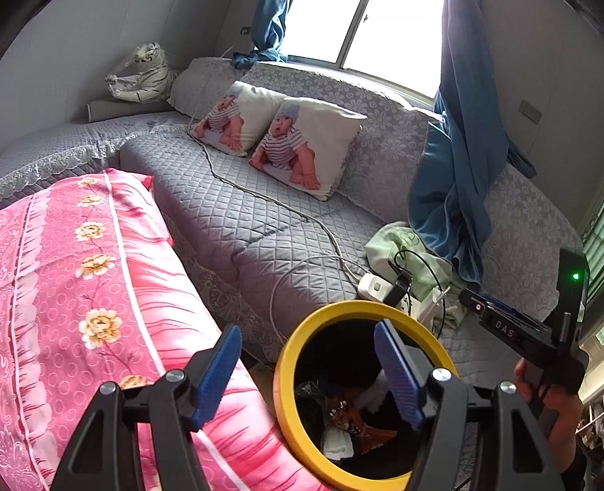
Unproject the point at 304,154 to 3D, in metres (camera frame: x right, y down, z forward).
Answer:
(0.008, -0.338, 0.878)

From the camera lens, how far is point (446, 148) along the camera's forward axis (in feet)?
2.321

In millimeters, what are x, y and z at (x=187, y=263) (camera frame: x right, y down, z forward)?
(-309, 44, 616)

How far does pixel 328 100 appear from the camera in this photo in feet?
3.274

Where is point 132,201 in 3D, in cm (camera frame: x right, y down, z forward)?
(-30.0, -8.3, 35.9)

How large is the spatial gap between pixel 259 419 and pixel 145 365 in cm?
11.6

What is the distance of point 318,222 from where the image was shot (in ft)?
2.402

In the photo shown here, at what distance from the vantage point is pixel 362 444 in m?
0.321

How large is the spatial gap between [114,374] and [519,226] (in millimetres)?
1105

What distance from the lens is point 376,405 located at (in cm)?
34.5

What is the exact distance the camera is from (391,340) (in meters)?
0.102

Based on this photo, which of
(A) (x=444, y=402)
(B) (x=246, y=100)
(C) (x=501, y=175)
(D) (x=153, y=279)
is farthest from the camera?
(B) (x=246, y=100)

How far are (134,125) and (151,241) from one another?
1311 millimetres

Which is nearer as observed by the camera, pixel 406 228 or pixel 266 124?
pixel 406 228

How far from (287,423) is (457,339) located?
1.663ft

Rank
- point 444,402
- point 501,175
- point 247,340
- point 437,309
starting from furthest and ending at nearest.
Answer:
point 501,175, point 247,340, point 437,309, point 444,402

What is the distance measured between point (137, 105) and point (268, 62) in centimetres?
103.8

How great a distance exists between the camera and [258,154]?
3.154ft

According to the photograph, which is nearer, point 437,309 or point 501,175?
point 437,309

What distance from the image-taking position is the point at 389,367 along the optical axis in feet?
0.319

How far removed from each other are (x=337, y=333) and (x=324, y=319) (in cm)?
4.9

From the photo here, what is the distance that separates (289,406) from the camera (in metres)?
0.206

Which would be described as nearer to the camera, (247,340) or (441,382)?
(441,382)
